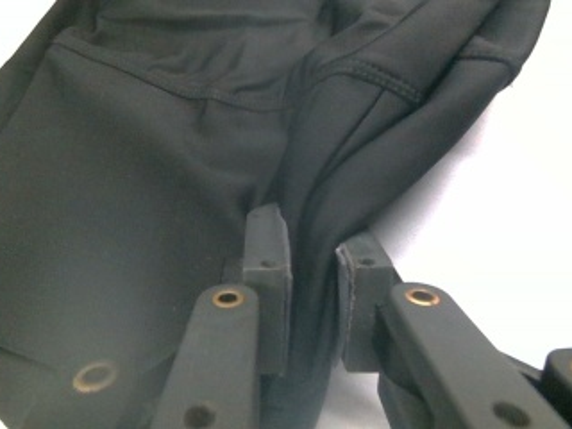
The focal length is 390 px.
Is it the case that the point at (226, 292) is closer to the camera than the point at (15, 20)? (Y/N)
Y.
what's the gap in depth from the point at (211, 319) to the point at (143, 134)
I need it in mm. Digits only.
108
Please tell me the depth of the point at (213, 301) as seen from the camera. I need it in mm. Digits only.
68
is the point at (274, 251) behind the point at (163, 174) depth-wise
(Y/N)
N.
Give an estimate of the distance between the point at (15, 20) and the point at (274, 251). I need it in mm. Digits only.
261
